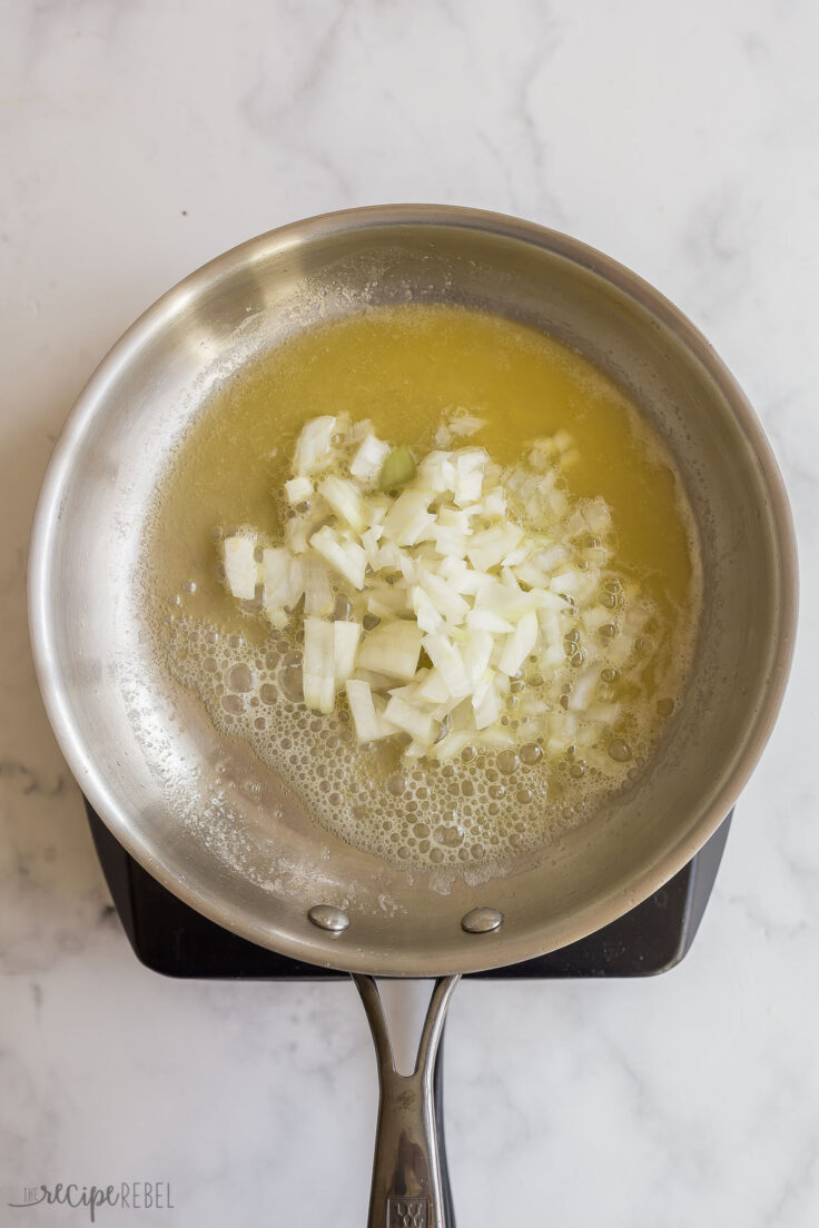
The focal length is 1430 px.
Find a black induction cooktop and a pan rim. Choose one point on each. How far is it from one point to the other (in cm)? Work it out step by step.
Black induction cooktop: at (248, 960), depth ≈ 54.2 cm
Pan rim: at (47, 554), depth ≈ 51.5 cm
Gap across the image ≈ 16.8 cm
Depth gap = 54.2 − 51.5 = 2.7 cm
Total distance = √(gap across the image² + depth gap²) = √(16.8² + 2.7²) = 17.0 cm
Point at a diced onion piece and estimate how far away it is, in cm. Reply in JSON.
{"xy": [318, 665], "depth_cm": 55.1}
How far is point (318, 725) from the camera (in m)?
0.560
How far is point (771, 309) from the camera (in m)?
0.582
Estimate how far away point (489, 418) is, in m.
0.569
